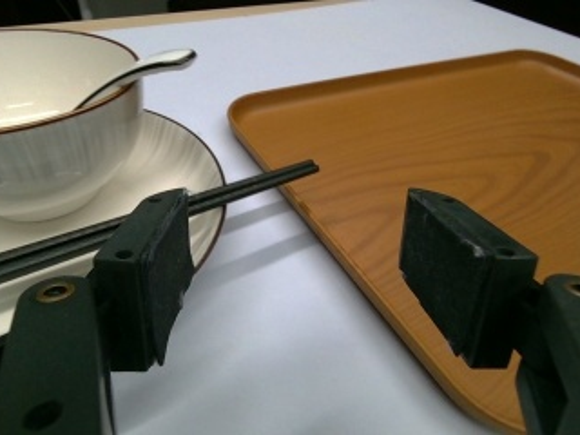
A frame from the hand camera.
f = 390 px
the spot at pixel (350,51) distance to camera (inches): 16.2
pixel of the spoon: (145,69)
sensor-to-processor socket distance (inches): processor socket not visible
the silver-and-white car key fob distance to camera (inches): no silver-and-white car key fob in view
